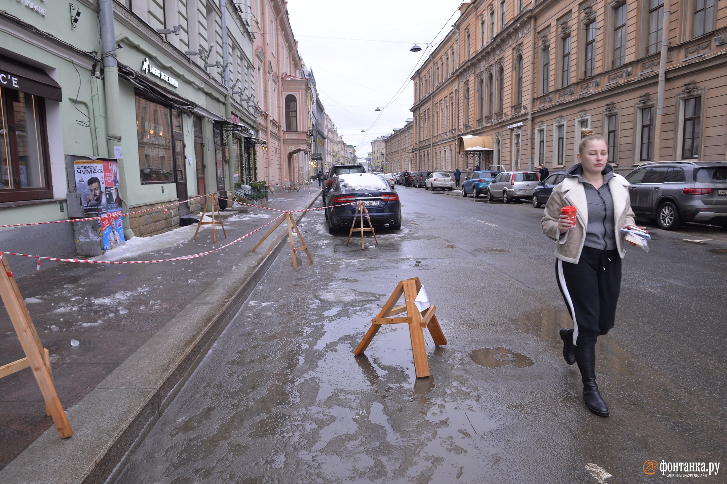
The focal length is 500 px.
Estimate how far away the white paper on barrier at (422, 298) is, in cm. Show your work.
Endpoints: (421, 284), (429, 307)
Real span ≈ 19.3 cm
Span in the image = √((429 − 421)² + (307 − 284)²) = 24 px
Depth = focal length × real span ÷ span in the image = 500 × 19.3 ÷ 24 = 402.1 cm
